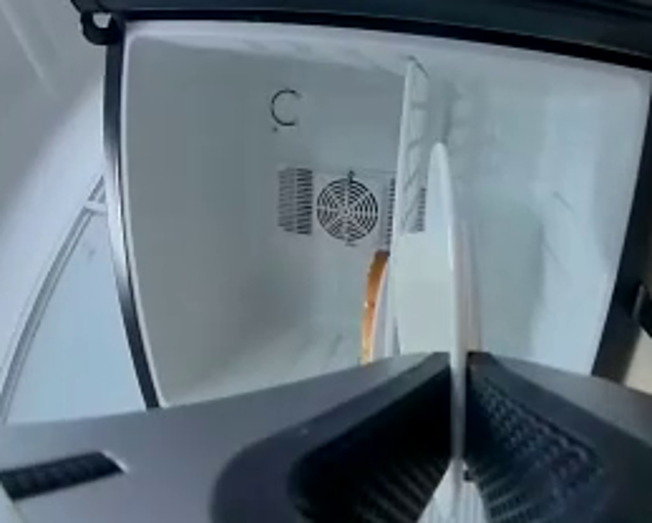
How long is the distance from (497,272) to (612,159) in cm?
26.4

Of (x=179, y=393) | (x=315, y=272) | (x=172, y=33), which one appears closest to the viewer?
(x=172, y=33)

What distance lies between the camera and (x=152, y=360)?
419 mm

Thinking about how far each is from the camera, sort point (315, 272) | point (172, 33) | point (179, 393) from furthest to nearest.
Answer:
point (315, 272) → point (179, 393) → point (172, 33)

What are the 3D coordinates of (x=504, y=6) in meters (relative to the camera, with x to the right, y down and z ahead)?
(0.094, -0.146, 0.169)

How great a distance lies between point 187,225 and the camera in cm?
43.1

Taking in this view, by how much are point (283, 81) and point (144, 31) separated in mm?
208

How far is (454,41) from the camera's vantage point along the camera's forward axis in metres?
0.22

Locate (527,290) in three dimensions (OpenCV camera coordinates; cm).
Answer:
(26.2, 4.8, 46.6)

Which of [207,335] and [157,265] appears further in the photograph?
[207,335]

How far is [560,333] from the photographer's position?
1.114 ft

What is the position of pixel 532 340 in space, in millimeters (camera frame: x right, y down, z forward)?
(243, 108, 427)

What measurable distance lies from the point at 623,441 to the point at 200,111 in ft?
1.43

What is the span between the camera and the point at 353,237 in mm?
510

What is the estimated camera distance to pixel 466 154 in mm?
433

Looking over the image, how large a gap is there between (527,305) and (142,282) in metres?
0.44

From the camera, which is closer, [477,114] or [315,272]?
[477,114]

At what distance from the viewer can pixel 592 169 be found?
27.0cm

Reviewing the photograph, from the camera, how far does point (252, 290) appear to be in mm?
581

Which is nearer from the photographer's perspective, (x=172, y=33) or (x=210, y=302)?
(x=172, y=33)

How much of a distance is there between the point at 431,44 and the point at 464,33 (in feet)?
0.08

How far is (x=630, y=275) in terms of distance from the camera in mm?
237

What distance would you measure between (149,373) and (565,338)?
42.7 cm
